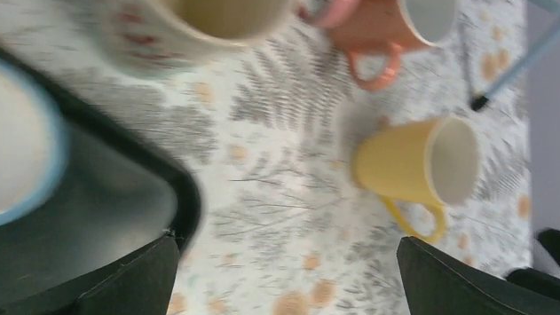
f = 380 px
In this photo, would you say the mug handle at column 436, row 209 is down or up from the yellow mug? Format: JSON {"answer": "down"}
In the camera image, which side of the hand is the yellow mug on: right or left? Format: JSON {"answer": "right"}
If we moved the mug handle instead of the camera, which way sideways would it need to go to be horizontally centred in the photo? Format: JSON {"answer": "left"}
